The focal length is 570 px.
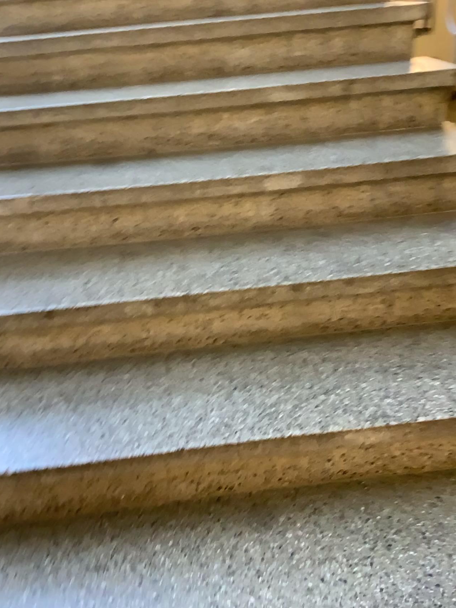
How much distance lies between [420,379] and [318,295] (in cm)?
29

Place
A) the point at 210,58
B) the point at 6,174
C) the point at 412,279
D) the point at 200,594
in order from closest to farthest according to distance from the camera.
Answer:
the point at 200,594, the point at 412,279, the point at 6,174, the point at 210,58

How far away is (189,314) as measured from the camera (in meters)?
1.33

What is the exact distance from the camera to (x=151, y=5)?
210 centimetres

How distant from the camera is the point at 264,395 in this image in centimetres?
119

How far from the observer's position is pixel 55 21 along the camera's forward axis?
2.08 meters

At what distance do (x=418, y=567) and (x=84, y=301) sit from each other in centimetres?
84

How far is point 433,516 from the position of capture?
3.57 feet

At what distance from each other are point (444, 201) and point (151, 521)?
1.12 metres

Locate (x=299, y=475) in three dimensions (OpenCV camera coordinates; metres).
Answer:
(0.15, 0.35, 1.18)

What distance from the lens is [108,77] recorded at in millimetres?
1892

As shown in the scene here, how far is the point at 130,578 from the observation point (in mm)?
1023

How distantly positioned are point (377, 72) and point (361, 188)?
43 cm

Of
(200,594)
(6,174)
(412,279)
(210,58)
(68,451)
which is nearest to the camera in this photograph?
(200,594)

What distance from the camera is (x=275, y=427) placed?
110cm

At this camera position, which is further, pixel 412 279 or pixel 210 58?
pixel 210 58

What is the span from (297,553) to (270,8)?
6.06 ft

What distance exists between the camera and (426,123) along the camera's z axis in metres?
1.71

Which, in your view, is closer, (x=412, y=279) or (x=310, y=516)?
(x=310, y=516)

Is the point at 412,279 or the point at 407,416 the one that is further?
the point at 412,279

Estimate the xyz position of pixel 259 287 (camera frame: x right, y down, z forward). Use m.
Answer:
(0.07, -0.04, 1.28)

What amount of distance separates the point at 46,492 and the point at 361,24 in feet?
5.49

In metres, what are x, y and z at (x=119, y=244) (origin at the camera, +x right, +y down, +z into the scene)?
(-0.29, -0.16, 1.55)
